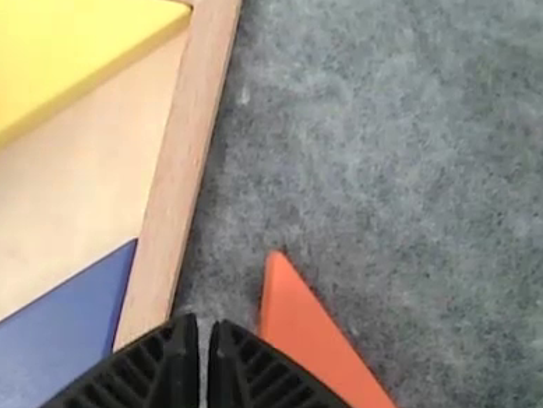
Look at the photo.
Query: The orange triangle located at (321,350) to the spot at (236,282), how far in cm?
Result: 2.5 cm.
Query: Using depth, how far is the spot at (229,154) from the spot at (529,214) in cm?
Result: 7.3 cm.
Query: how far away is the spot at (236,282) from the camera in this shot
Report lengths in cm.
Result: 15.0 cm.
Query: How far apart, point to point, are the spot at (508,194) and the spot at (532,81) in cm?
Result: 2.8 cm.
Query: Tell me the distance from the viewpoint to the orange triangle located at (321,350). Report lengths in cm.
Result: 14.1 cm.
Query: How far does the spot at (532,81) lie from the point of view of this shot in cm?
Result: 15.9 cm.
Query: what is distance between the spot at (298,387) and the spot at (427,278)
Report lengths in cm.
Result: 6.1 cm.
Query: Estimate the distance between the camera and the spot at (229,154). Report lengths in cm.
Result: 15.2 cm.
